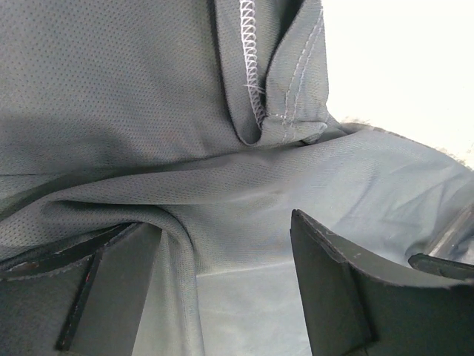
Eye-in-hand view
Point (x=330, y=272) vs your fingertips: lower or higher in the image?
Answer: Point (x=330, y=272) is lower in the image.
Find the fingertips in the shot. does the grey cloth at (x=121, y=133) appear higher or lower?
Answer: In the shot, the grey cloth at (x=121, y=133) appears higher than the fingertips.
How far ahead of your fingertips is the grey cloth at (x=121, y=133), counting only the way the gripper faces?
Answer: Roughly 0.5 cm ahead of the tips.
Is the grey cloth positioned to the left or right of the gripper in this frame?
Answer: Going by the photo, left.
